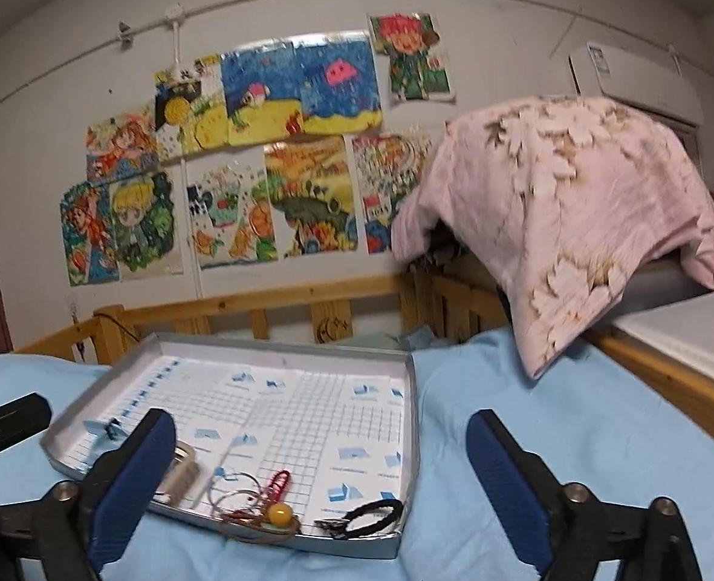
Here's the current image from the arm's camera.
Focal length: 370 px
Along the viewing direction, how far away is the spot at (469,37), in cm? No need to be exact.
107

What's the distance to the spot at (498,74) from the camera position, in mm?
1102

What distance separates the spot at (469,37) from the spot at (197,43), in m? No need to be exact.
0.96

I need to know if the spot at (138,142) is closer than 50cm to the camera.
no

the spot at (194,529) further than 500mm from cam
no

